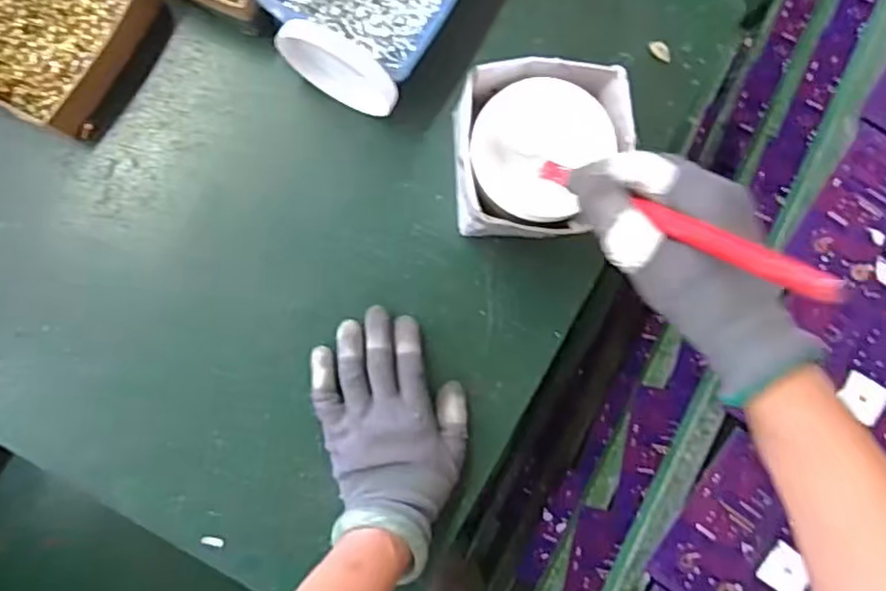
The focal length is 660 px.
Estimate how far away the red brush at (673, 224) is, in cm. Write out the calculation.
Opposite edges: (540, 166), (841, 297)
Real span across the view ~ 19.3 cm
Apparent span = sqrt((841 - 540)**2 + (297 - 166)**2) = 328 px
Depth = focal length * real span / apparent span = 660 * 19.3 / 328 = 38.8 cm
